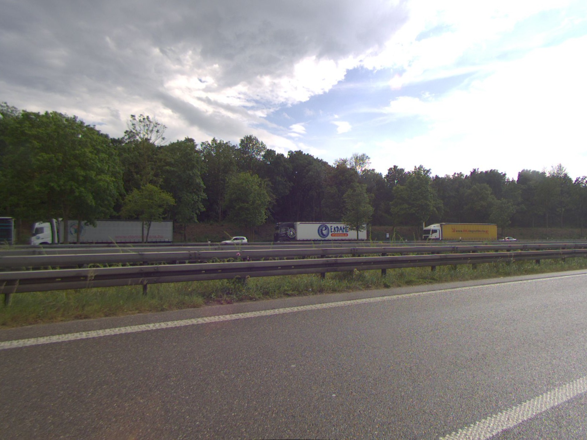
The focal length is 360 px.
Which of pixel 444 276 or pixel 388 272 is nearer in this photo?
pixel 388 272

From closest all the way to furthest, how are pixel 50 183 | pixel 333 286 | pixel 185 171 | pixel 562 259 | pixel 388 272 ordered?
pixel 333 286, pixel 388 272, pixel 562 259, pixel 50 183, pixel 185 171

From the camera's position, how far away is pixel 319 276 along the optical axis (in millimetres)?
8284

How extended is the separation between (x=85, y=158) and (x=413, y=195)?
40450 mm

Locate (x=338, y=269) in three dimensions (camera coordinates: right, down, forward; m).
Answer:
(1.19, 1.24, 9.47)

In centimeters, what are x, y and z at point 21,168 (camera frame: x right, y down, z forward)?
(-2430, -439, 3238)

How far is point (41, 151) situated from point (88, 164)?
11.6ft

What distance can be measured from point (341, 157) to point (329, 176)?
27.1 ft

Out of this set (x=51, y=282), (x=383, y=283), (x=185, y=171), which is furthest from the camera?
(x=185, y=171)

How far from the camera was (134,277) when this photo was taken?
622cm

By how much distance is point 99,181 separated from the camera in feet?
101

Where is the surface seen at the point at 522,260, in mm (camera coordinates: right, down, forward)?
(8506, 1431, 13352)

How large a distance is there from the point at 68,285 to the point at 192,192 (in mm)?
56025

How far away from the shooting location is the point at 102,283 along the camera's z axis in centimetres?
602

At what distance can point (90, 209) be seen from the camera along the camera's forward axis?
111 feet

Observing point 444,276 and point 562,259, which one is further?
point 562,259

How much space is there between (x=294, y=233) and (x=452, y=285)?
5080cm

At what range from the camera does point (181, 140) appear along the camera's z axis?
226ft

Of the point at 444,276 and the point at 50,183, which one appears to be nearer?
the point at 444,276

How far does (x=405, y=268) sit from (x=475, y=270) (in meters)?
2.35

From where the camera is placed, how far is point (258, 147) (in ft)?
259

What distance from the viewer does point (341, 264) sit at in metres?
8.54

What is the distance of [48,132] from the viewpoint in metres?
32.1
